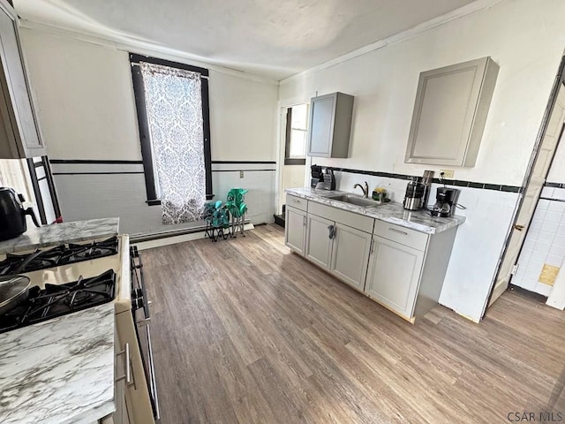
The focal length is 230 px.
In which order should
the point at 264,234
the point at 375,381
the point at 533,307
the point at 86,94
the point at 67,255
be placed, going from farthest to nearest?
the point at 264,234 > the point at 86,94 > the point at 533,307 > the point at 375,381 > the point at 67,255

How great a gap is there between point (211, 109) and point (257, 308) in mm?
2913

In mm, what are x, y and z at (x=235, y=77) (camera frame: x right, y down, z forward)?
(-738, -2103, 3586)

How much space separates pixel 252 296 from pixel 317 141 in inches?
78.9

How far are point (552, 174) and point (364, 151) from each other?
5.79 ft

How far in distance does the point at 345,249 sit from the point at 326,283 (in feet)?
1.56

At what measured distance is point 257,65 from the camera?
3.31 meters

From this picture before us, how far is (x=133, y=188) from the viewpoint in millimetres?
3137

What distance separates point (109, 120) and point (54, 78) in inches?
22.8

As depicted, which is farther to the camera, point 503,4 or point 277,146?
point 277,146

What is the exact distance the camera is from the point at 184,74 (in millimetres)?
3125

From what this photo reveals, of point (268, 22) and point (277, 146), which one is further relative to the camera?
point (277, 146)

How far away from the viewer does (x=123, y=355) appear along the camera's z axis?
872mm

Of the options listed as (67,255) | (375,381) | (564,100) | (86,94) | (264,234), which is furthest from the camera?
(264,234)

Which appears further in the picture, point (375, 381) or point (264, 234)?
point (264, 234)

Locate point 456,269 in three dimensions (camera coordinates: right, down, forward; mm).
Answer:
(1608, 533, 2117)

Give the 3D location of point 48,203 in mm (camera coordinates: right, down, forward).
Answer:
(-2461, -88, 2420)

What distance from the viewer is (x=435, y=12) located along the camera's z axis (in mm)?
1930

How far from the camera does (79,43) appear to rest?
2551mm

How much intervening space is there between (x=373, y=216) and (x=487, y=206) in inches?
35.3

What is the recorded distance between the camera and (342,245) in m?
2.43

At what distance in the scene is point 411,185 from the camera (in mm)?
2141

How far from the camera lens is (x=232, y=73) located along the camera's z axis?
3537mm
